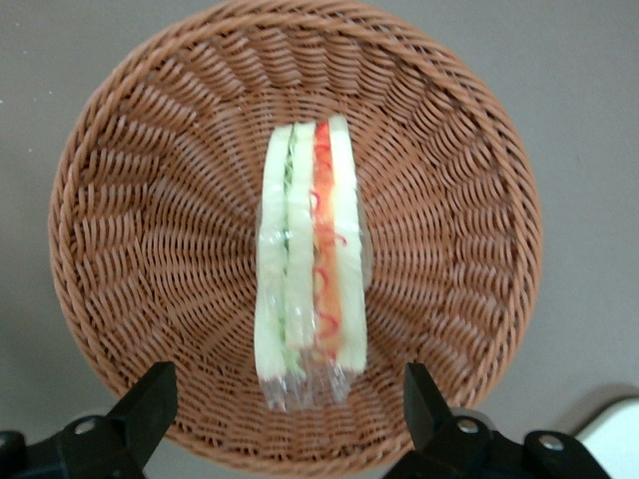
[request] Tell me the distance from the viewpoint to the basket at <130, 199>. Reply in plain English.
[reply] Its depth is about 0.261 m.
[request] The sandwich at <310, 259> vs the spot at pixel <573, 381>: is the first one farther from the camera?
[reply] no
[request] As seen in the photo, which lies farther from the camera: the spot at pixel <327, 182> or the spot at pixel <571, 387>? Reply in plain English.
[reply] I think the spot at pixel <571, 387>.
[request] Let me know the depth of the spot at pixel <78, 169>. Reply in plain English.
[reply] Around 0.222 m.
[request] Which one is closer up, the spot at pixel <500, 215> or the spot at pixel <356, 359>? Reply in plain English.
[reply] The spot at pixel <356, 359> is nearer the lens.
